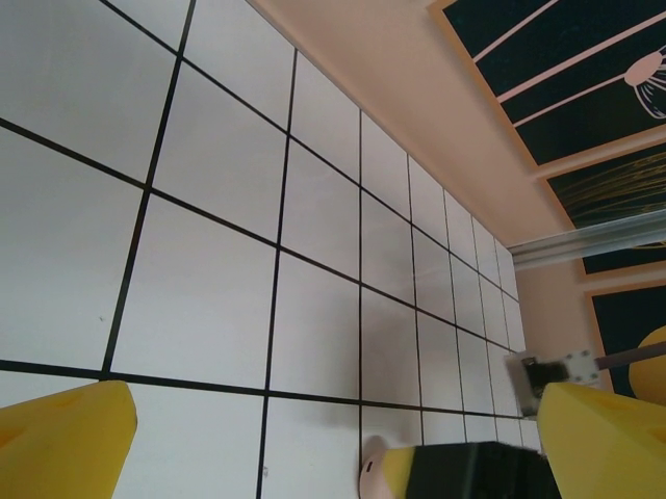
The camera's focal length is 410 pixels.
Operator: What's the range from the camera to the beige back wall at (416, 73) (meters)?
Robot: It's roughly 0.440 m from the lens.
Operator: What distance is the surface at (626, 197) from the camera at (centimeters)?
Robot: Roughly 65.9 cm.
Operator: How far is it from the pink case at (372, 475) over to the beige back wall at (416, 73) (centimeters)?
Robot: That's roughly 38.8 cm.
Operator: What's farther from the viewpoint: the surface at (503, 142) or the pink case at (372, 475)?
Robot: I'd go with the surface at (503, 142).
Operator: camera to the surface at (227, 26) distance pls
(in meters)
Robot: I'd say 0.309 m.
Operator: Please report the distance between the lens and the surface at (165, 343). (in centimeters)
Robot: Looks like 21.4 cm.
